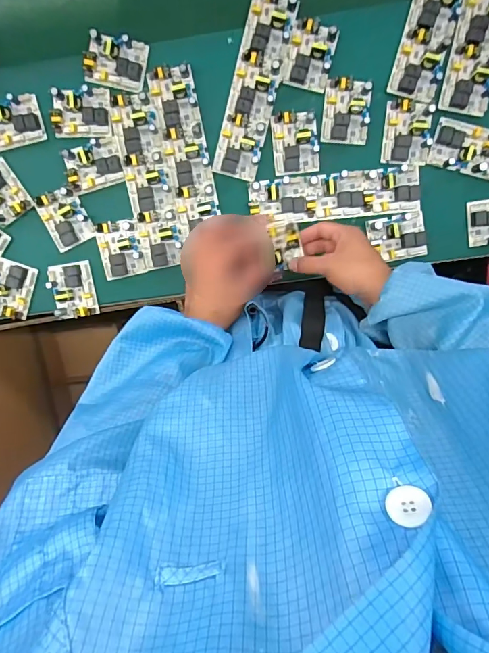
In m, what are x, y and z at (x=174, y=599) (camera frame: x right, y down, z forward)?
(-0.035, 0.138, 0.219)

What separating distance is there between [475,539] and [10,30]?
2.635 feet

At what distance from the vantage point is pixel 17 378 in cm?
81.6

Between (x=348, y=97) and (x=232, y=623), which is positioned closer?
(x=232, y=623)

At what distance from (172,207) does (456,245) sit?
417 millimetres

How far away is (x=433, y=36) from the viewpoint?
1.900 ft

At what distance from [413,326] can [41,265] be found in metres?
0.53

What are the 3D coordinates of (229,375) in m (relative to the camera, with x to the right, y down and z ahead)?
(-0.011, 0.039, 0.343)

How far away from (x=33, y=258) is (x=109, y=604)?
1.860 feet

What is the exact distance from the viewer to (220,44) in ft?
1.97

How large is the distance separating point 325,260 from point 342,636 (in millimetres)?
398

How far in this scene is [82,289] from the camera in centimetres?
65.4

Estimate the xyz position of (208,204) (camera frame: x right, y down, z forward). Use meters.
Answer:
(-0.052, -0.175, 0.623)

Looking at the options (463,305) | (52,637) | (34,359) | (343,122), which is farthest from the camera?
(34,359)

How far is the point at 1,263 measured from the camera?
0.65 m

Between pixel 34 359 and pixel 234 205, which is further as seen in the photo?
pixel 34 359

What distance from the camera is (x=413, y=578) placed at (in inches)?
6.44

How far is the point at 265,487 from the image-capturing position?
265mm

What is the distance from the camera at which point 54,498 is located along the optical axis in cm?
35.0

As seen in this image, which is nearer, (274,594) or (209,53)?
(274,594)

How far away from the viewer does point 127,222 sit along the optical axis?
629 millimetres

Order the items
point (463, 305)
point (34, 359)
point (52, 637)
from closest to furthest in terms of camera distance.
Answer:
point (52, 637) → point (463, 305) → point (34, 359)

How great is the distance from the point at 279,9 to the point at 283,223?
29.5 cm
